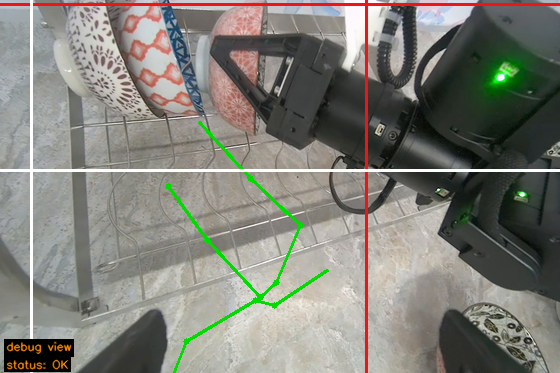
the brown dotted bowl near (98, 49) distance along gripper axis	16.8 centimeters
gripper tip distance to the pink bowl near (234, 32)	20.9 centimeters
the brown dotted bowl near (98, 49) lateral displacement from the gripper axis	15.3 centimeters to the left
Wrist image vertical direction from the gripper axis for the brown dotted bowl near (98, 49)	Up
